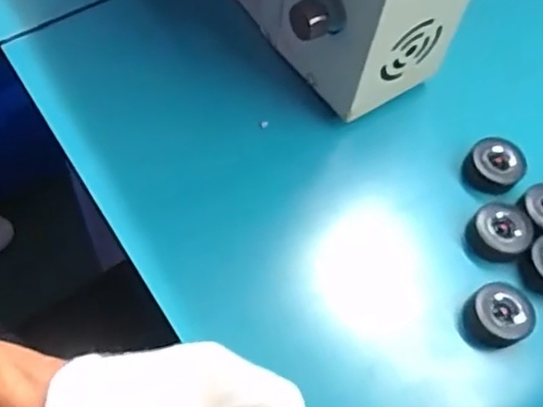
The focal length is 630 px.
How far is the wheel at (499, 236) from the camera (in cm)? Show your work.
Edges: (465, 232), (534, 232)
Real size ≈ 4.6 cm
Size in pixels = 534 − 465 = 69 px
Distance = focal length × real size / size in pixels = 630 × 4.6 / 69 = 42.0 cm
